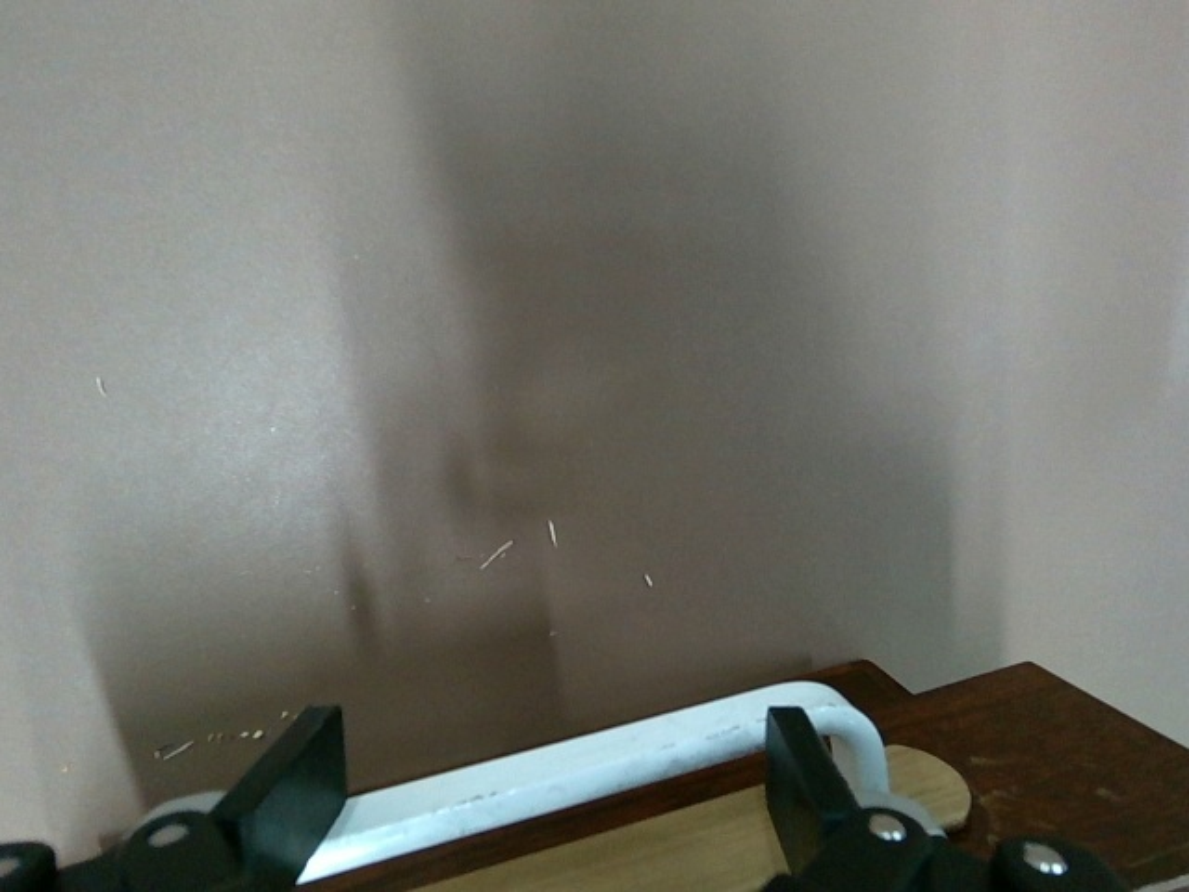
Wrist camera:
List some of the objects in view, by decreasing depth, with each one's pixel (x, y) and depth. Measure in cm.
- light wooden board: [729, 842], 17.7 cm
- white metal handle: [444, 807], 15.5 cm

